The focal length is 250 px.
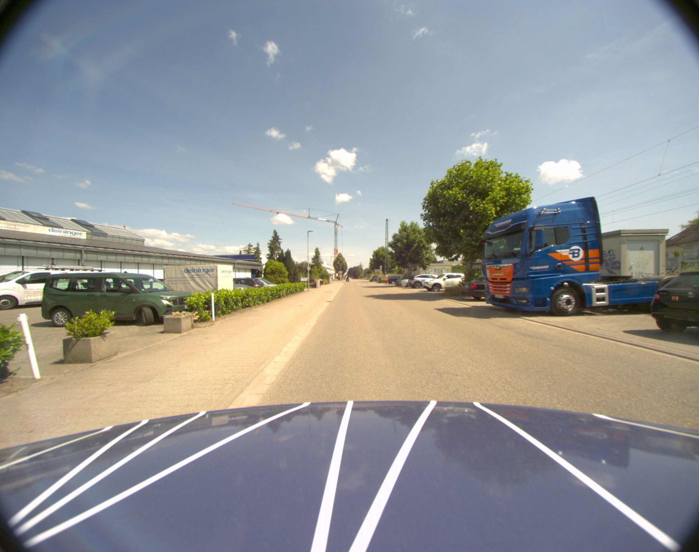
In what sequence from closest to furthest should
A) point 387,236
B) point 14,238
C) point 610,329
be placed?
point 610,329
point 14,238
point 387,236

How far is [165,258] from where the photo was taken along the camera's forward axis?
20669 mm

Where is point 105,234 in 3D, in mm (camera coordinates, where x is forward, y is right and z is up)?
(23285, -23239, 4209)

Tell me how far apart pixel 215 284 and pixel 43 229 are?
2034 cm

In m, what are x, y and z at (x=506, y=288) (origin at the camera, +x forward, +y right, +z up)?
(8.74, 5.53, -0.34)

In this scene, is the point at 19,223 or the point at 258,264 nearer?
the point at 19,223

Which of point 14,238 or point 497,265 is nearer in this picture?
point 497,265

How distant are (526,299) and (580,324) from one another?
58.4 inches

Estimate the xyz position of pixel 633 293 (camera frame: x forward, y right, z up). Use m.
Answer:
(8.01, 9.24, -0.49)

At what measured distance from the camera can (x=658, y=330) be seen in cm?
573

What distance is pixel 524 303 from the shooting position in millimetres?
8074

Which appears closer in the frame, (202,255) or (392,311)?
(392,311)

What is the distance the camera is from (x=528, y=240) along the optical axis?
7.88m

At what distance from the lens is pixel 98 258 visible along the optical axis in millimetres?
16336

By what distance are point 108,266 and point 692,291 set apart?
26.9 m

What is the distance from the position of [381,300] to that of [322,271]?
4317 centimetres

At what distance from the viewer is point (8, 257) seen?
41.9 ft

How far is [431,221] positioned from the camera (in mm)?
16894

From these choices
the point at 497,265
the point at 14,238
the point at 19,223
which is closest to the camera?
the point at 497,265

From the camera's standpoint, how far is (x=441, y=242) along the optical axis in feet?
51.1

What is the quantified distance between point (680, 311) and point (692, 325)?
1.04ft

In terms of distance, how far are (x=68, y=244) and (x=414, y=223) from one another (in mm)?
31890

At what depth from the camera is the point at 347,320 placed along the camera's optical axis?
355 inches
